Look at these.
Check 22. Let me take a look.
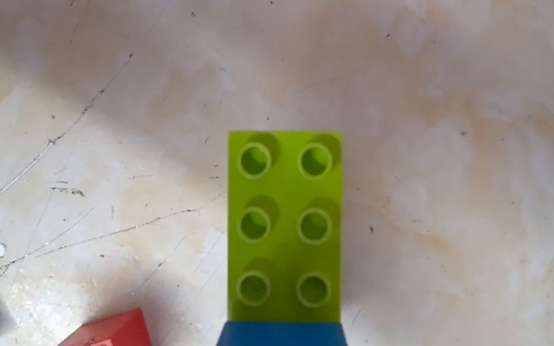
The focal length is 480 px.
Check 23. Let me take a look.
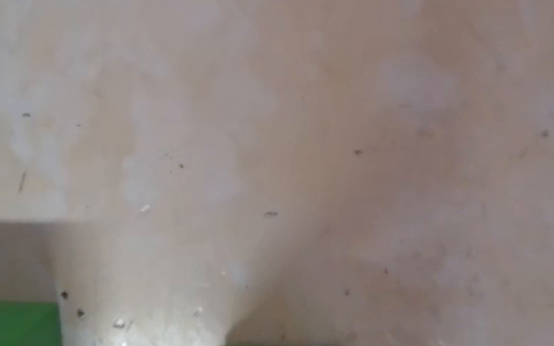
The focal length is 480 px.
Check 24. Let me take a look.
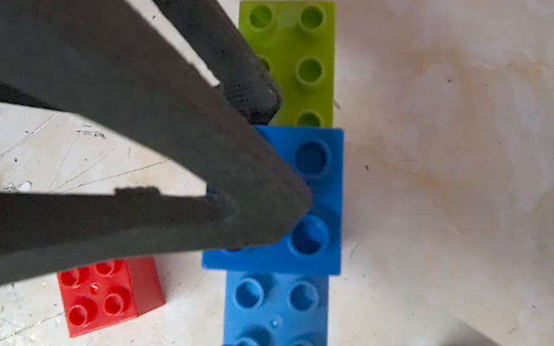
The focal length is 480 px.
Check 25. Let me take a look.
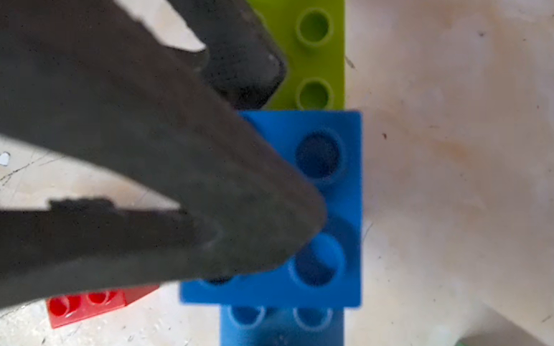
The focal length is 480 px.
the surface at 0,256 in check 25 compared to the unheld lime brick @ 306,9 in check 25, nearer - The surface at 0,256 in check 25
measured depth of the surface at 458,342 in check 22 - 9.0 in
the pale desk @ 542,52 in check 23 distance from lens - 3.9 in
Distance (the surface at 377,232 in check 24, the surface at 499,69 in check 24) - 3.9 in
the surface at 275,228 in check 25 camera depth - 2.7 in
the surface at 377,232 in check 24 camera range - 9.4 in
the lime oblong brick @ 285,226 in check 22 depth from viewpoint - 5.0 in
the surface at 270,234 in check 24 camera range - 3.9 in
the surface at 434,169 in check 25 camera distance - 8.4 in
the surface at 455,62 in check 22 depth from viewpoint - 8.8 in
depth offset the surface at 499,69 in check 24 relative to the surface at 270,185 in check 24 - 6.2 in
